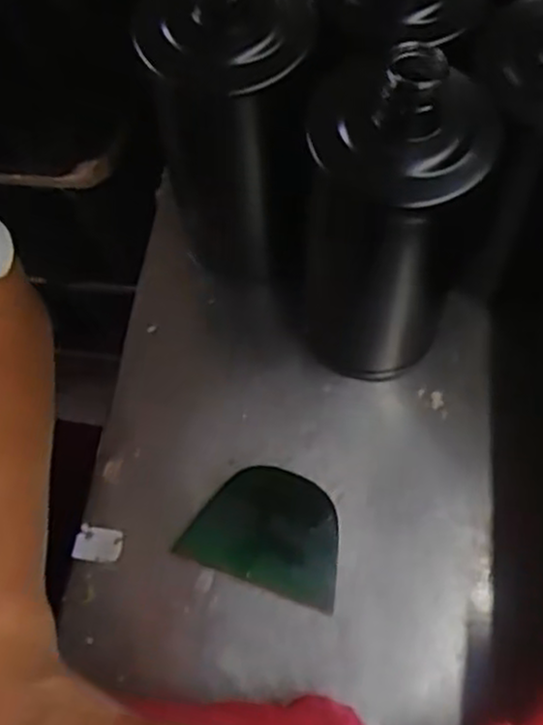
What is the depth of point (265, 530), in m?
0.387
